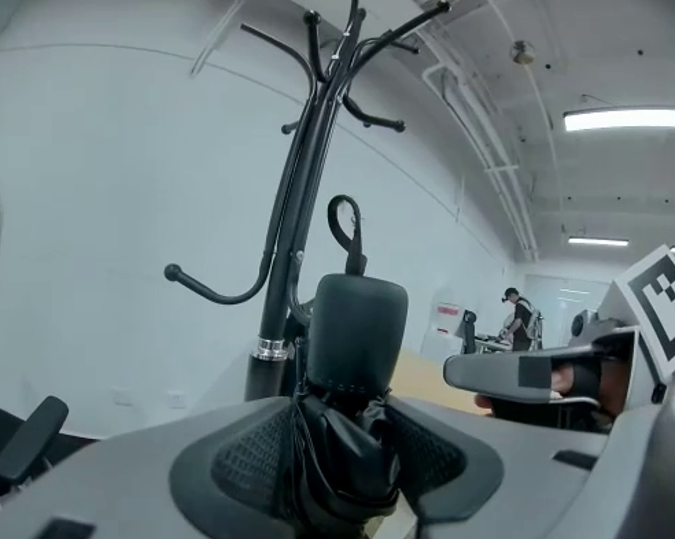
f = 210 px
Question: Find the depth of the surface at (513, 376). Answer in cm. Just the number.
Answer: 9.7

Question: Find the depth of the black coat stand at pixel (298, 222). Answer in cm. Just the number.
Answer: 26.6

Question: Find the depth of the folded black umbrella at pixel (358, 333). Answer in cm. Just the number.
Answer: 9.1

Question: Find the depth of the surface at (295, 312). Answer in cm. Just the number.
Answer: 22.9

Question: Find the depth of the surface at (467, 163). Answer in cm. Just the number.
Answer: 253.2

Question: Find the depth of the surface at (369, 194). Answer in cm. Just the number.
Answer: 152.7

